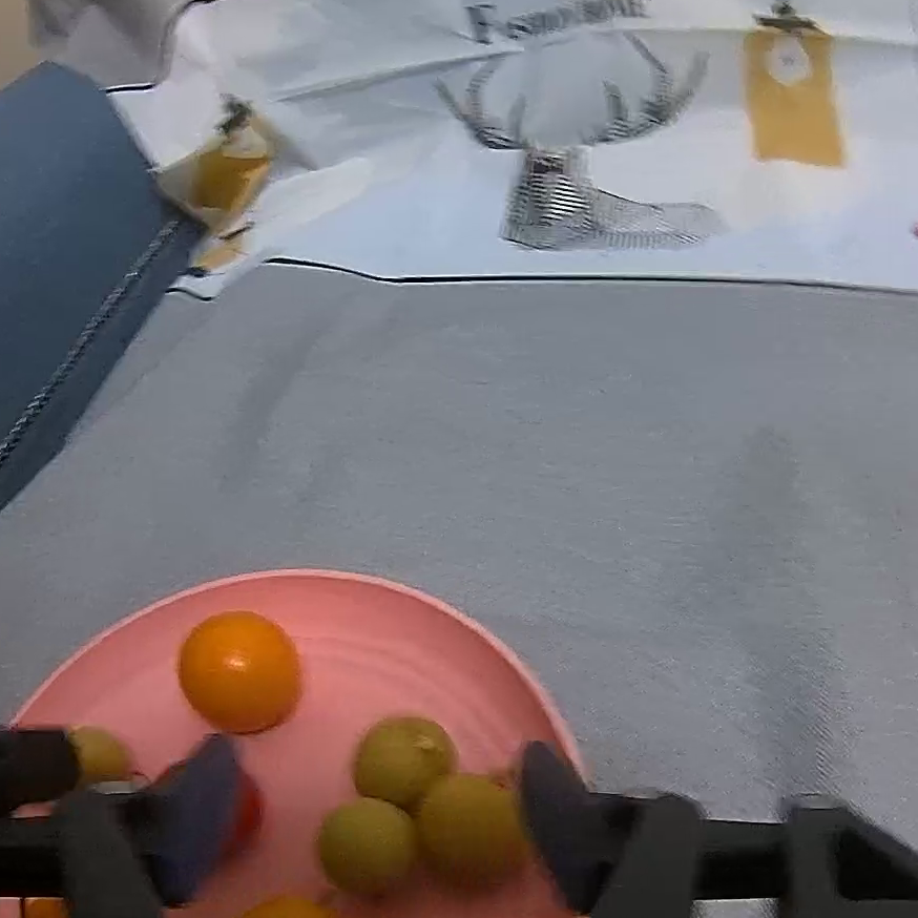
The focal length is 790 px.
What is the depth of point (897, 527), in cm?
23.9
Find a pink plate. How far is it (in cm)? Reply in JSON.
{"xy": [378, 646], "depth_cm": 25.0}
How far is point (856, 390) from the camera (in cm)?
28.3
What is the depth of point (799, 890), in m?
0.067
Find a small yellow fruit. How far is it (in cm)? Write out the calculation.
Pixel: (367, 840)
Edge pixels: (317, 846), (416, 846)
Size in pixels = 416 - 317 = 99 px
Physical size ≈ 2.6 cm
Distance = focal length × physical size / size in pixels = 790 × 2.6 / 99 = 20.7 cm
